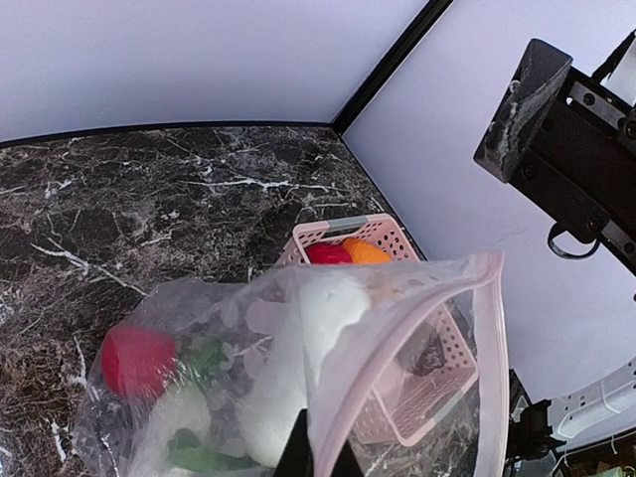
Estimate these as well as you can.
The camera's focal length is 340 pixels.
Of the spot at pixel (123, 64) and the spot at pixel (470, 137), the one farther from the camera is the spot at pixel (470, 137).
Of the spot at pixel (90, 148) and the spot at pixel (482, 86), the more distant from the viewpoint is the spot at pixel (482, 86).
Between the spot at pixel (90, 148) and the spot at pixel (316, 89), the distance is 475 mm.
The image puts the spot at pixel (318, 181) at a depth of 636 mm.
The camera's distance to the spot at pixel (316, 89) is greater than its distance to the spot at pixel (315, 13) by 193 mm.
